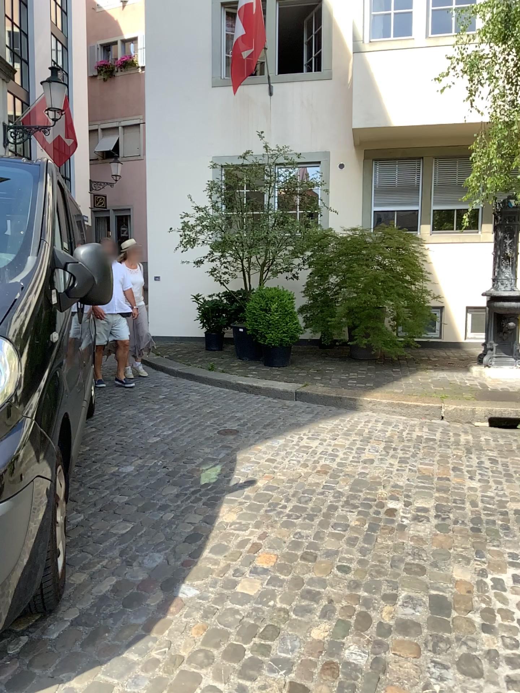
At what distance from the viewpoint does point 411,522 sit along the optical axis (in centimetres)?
311

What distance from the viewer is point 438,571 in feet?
8.54

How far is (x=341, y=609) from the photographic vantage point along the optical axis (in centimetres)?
230

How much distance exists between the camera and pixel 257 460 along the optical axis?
4.14m

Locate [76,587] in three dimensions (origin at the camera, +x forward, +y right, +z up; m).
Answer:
(2.42, -0.78, -1.02)

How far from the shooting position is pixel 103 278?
2629 mm

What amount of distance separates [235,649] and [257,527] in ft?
3.24

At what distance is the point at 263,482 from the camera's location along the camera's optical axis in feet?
12.1

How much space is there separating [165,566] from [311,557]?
679 millimetres

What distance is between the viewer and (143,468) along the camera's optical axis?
3.88m

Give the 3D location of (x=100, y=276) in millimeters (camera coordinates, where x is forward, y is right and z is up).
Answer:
(2607, -728, 309)

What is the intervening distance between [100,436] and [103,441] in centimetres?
15

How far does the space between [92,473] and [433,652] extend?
2426 millimetres

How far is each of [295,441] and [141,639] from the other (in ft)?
8.90

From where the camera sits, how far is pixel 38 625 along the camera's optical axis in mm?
2166

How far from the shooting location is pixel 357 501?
134 inches

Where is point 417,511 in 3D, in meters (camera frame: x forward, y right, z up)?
(3.26, 0.88, -0.95)
